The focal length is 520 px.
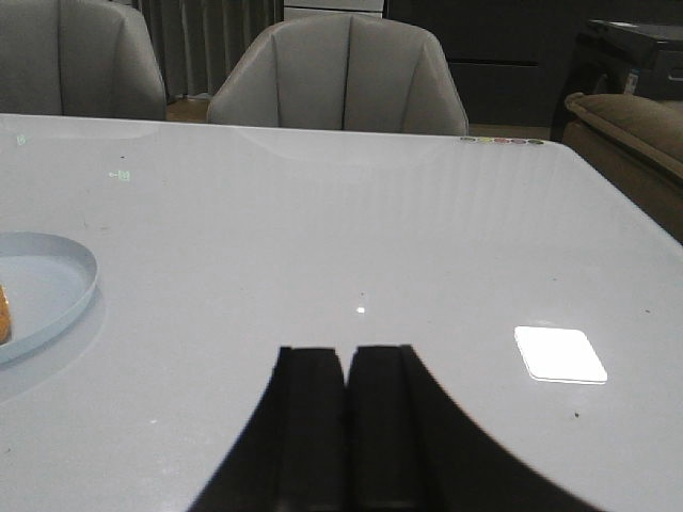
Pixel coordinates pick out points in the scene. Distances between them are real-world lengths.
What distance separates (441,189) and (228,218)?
0.902 ft

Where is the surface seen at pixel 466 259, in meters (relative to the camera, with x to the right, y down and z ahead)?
(0.126, 0.016, 0.515)

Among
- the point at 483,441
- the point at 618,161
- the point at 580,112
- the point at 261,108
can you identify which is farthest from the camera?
the point at 580,112

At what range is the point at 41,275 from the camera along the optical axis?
45.7 cm

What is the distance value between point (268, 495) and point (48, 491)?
0.890ft

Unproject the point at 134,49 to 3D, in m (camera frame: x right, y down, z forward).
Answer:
(-0.413, -0.395, 1.079)

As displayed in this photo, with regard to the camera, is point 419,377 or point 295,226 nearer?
point 419,377

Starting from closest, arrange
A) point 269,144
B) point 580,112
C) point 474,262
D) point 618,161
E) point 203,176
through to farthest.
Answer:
point 474,262, point 203,176, point 269,144, point 618,161, point 580,112

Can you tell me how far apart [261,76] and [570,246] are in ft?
2.201

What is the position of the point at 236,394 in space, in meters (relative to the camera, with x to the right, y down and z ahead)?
(-0.066, 0.098, 0.344)

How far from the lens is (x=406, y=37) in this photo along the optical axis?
1000mm

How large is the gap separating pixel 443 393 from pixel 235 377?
0.285 metres

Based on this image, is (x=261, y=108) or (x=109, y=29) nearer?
(x=261, y=108)

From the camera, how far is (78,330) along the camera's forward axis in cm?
39.5

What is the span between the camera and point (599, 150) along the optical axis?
1.473 meters

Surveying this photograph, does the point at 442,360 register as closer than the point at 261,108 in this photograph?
Yes

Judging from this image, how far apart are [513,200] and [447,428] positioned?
613 mm

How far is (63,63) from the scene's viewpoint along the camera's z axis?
1.140 m

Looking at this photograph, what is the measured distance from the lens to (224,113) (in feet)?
3.143

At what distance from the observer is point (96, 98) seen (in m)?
1.131

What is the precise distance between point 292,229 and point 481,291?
8.08 inches

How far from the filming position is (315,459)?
79 mm

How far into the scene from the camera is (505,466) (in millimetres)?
72
